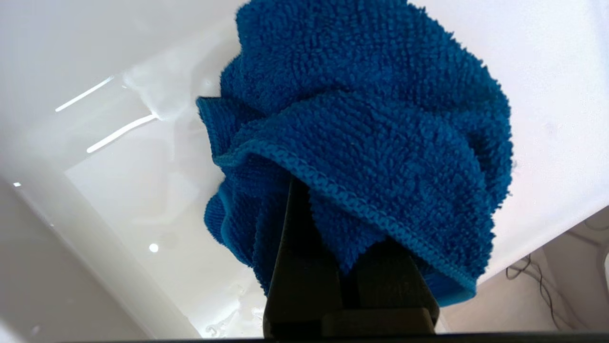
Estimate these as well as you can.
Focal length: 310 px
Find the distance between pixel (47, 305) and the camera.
Approx. 16.6cm
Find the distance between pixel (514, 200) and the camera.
Approx. 20.9cm
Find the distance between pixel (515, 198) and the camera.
Approx. 20.9cm
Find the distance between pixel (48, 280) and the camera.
Approx. 17.1cm
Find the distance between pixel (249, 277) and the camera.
Approx. 20.5cm
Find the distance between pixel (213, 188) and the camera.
Approx. 18.9cm
